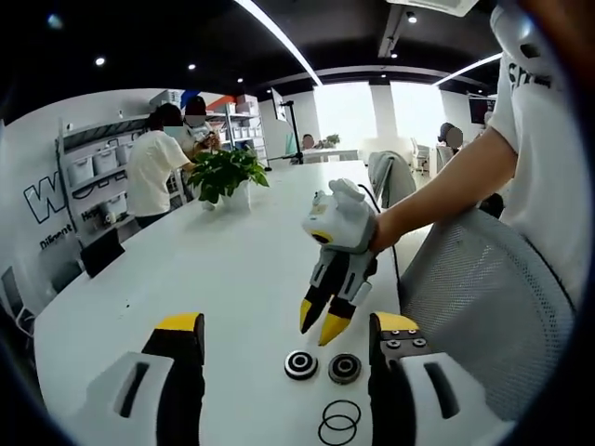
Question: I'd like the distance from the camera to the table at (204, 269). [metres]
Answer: 0.470 metres.

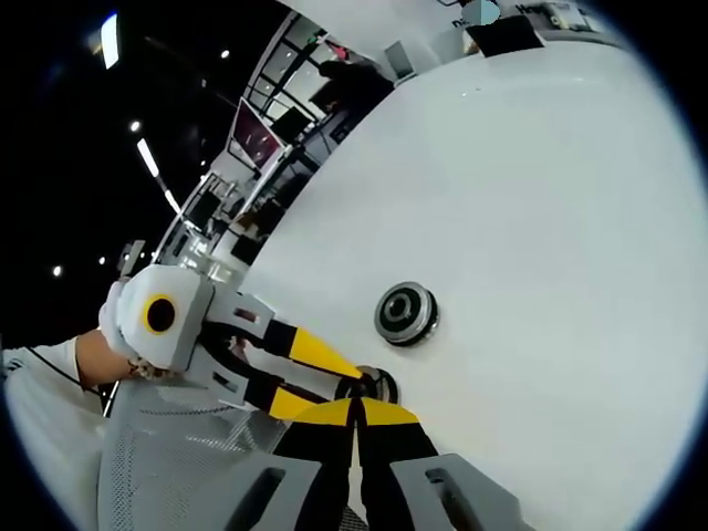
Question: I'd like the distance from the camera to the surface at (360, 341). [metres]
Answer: 0.184 metres.

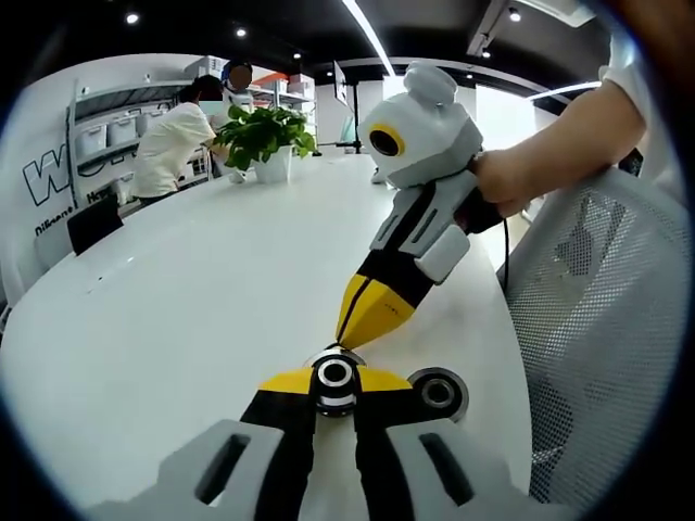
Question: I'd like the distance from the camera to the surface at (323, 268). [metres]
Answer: 0.260 metres.

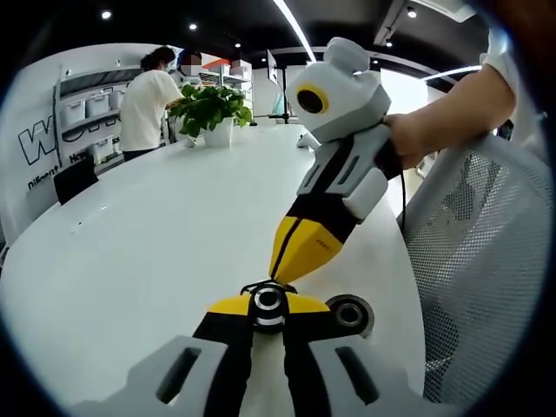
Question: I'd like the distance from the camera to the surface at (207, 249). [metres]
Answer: 0.199 metres.

